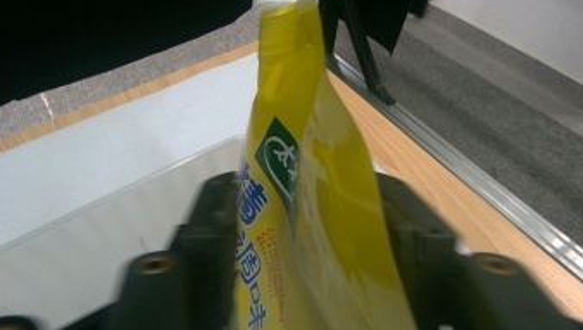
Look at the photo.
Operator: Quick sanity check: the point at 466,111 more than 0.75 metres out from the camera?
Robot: yes
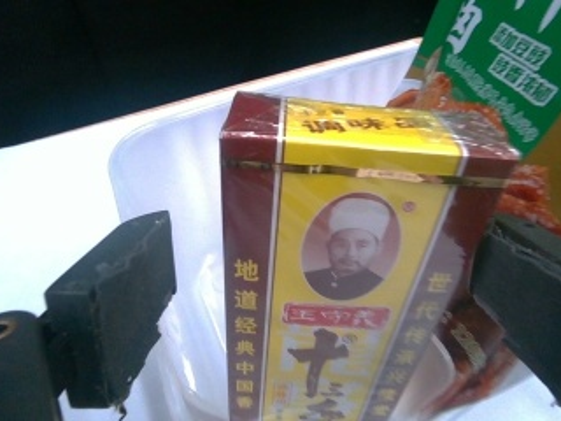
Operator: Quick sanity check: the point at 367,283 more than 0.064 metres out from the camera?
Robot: yes
